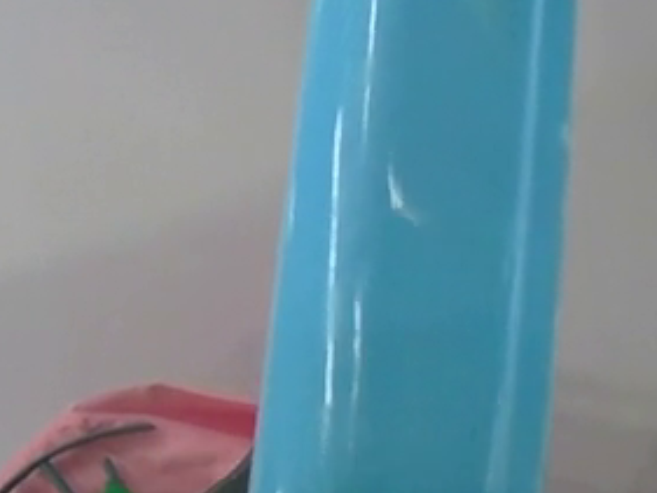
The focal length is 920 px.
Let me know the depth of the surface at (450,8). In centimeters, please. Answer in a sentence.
Looking through the camera, the surface at (450,8) is about 7.3 cm away.
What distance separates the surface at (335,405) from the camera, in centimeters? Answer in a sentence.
The surface at (335,405) lies at roughly 6.7 cm from the camera.
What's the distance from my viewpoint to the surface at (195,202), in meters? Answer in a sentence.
The distance from the camera to the surface at (195,202) is 0.694 m.
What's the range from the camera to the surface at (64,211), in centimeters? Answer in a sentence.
Along the camera's viewing axis, the surface at (64,211) is 70.5 cm out.
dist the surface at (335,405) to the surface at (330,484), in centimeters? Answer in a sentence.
The straight-line distance between the surface at (335,405) and the surface at (330,484) is 0.6 cm.
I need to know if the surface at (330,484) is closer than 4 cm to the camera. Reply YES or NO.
NO
